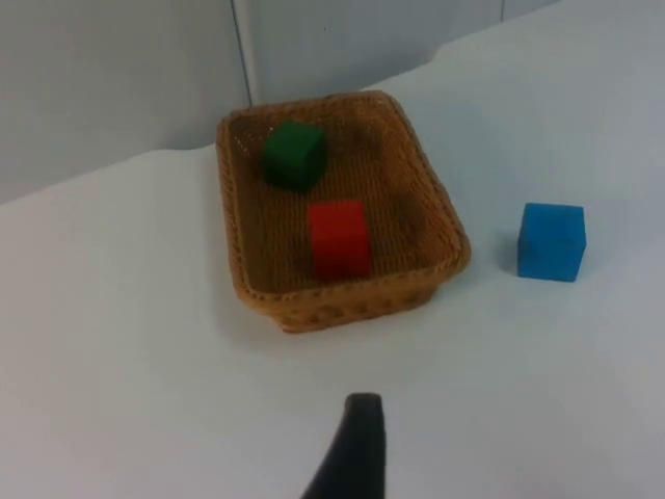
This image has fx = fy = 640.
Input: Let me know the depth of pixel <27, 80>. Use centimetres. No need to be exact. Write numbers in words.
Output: Sixty-three centimetres.
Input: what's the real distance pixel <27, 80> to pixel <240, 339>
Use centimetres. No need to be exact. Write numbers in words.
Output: Thirty-four centimetres.
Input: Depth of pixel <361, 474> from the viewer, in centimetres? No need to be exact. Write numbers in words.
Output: Nine centimetres.
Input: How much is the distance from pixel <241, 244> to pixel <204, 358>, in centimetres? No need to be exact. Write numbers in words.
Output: Ten centimetres.
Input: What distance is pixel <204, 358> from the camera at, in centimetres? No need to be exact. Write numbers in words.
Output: Fifty-four centimetres.
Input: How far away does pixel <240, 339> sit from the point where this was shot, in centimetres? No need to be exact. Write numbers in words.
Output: Fifty-five centimetres.
